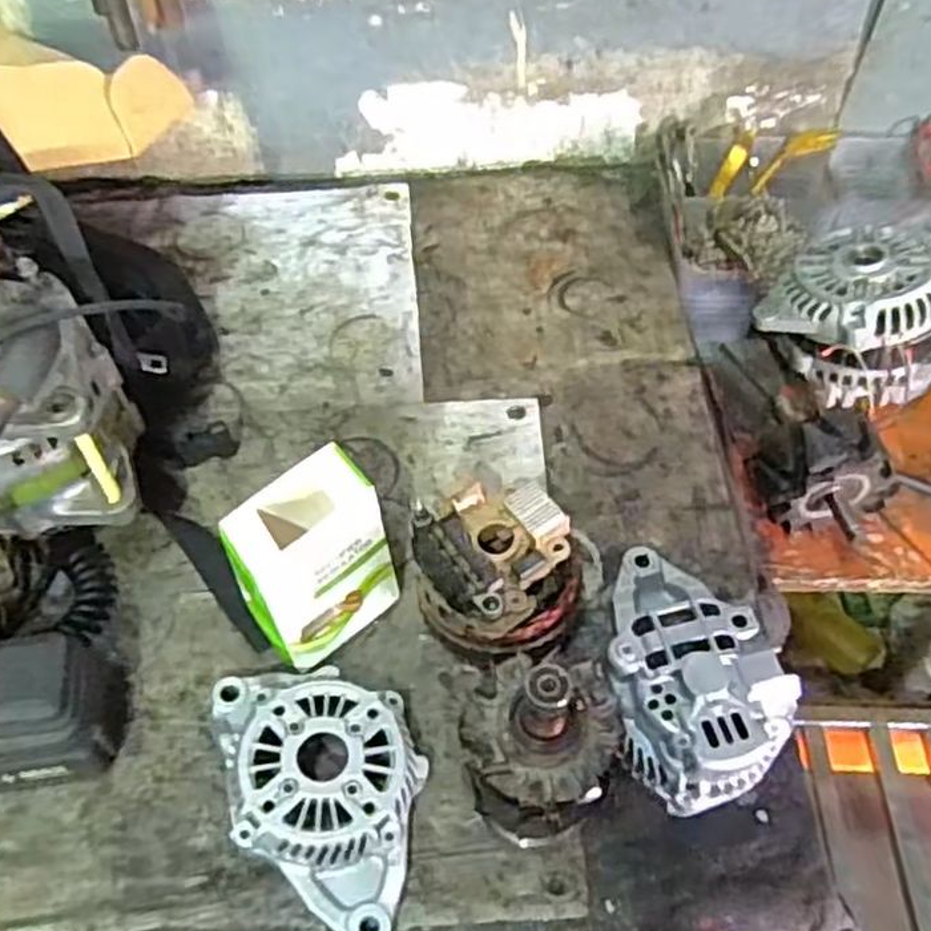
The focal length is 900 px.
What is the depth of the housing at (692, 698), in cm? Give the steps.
Opposite edges: (677, 566), (677, 818)
Real size ≈ 16.2 cm
Apparent size = 818 − 566 = 252 px
Distance = focal length × real size / apparent size = 900 × 16.2 / 252 = 57.9 cm
